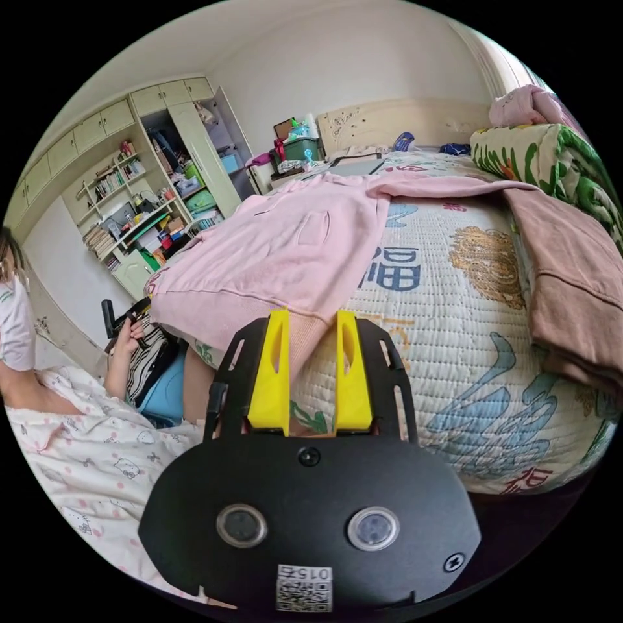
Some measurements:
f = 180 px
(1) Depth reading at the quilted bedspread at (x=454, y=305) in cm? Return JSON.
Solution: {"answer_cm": 16.5}
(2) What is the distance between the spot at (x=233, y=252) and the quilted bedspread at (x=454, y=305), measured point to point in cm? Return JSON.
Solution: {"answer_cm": 44.8}
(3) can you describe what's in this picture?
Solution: a fisheye view of a bedroom, with a black gripper with yellow fingers in front of a bed where a pink top is laid out, brown clothing on the right, and a person sitting on the left near shelves and cabinets.
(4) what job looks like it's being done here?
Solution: probably folding clothes
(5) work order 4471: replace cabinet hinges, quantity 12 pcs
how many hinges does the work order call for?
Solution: 12 pcs
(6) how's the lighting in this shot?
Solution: bright enough, looks like daylight
